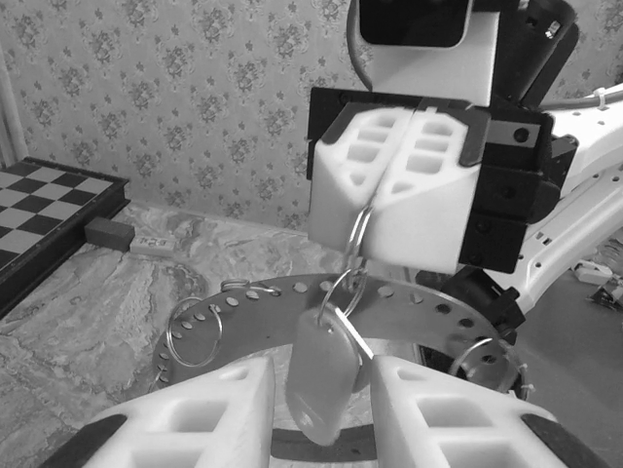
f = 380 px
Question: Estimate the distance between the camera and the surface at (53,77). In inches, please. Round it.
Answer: ~25 inches.

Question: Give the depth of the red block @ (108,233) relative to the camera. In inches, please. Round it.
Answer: ~21 inches.

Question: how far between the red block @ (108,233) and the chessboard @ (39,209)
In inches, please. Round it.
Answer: ~4 inches.

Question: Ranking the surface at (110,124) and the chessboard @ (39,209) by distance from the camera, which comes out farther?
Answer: The surface at (110,124).

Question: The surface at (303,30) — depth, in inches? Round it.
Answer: ~23 inches.

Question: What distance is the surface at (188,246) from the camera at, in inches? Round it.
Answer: ~23 inches.

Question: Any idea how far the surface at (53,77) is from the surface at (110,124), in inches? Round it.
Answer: ~4 inches.

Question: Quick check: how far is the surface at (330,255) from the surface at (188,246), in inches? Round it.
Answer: ~9 inches.

